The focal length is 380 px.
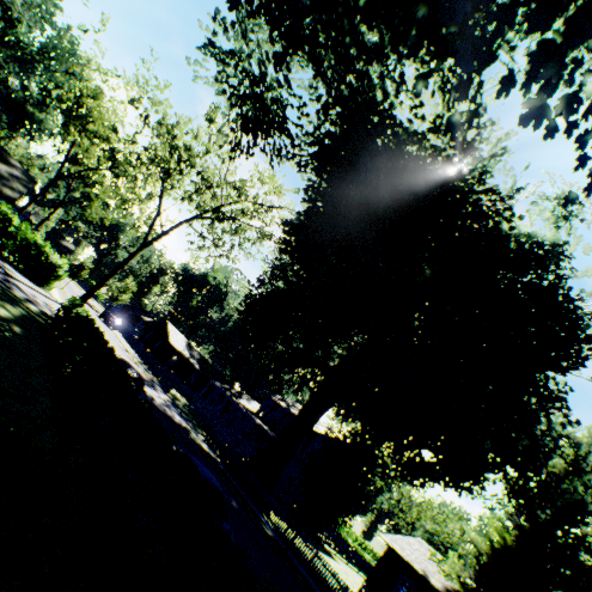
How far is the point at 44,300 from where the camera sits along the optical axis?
90.8 feet

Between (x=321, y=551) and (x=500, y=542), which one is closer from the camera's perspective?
(x=500, y=542)

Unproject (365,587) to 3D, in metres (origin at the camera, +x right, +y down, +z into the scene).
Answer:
(5.15, 22.28, 28.80)

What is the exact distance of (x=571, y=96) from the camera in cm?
316

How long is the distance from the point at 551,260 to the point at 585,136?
73.8ft

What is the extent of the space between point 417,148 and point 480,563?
2852cm

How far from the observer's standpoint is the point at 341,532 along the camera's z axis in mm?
52571

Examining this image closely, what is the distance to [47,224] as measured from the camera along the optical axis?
2896 inches

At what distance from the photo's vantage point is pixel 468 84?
445 centimetres

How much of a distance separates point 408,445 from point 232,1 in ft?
94.0

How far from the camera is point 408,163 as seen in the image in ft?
84.0

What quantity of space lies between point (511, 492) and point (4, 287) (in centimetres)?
3476

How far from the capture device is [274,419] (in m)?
46.6

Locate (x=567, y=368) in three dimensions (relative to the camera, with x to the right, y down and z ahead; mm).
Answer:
(14292, 3973, 21552)

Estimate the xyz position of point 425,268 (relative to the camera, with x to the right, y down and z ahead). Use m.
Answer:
(8.09, -1.66, 25.33)

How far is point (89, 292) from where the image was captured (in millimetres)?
35116

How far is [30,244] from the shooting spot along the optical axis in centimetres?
3116

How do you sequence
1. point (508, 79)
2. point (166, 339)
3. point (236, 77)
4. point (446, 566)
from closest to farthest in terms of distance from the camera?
point (508, 79)
point (236, 77)
point (446, 566)
point (166, 339)

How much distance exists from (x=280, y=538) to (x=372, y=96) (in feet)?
80.6

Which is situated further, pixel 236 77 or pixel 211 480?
pixel 236 77

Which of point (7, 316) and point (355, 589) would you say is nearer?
point (7, 316)

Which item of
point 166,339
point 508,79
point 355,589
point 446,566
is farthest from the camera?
point 166,339

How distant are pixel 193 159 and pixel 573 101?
35.2 m
